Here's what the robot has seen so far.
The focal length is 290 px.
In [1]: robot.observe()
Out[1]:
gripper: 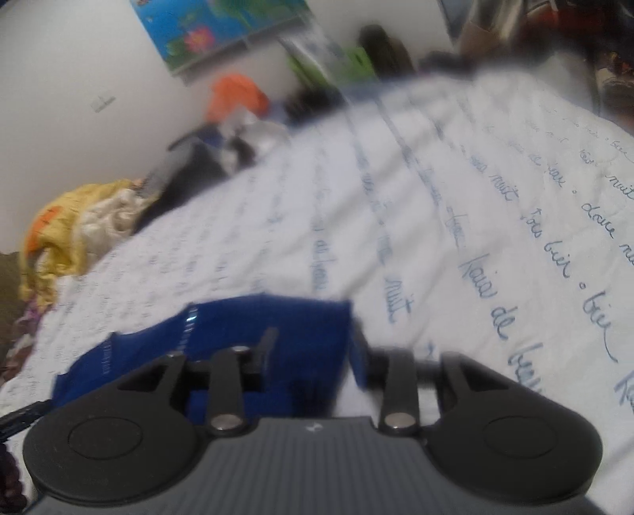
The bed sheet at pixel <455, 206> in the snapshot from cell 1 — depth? Close to 0.25 meters.
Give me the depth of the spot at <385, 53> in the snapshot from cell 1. Depth: 1.89 meters.
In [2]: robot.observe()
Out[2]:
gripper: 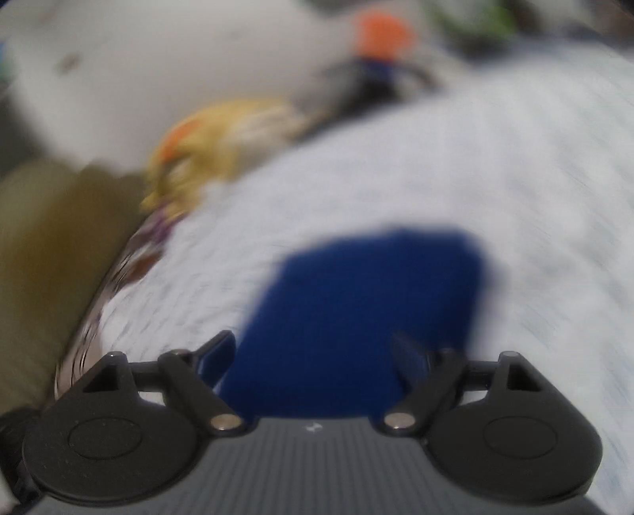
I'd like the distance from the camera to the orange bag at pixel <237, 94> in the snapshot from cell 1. 1.23 meters.
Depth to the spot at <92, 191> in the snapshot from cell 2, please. I'd estimate 1.34 meters.
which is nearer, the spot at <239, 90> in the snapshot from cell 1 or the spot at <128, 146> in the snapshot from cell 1 Pretty sure it's the spot at <239, 90> in the snapshot from cell 1.
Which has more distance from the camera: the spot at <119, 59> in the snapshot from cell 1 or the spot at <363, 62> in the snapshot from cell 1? The spot at <363, 62> in the snapshot from cell 1 is more distant.
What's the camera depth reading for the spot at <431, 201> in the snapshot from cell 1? It's about 0.27 meters away.
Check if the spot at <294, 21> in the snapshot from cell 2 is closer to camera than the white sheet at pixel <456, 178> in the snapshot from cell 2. no
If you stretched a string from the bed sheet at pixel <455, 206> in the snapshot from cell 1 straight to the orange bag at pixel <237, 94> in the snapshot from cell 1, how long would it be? Somewhere around 1.36 meters.
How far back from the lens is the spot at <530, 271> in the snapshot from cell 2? Around 0.18 meters.
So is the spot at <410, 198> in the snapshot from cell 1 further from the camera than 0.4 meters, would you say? no
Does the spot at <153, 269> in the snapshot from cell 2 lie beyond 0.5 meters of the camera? yes
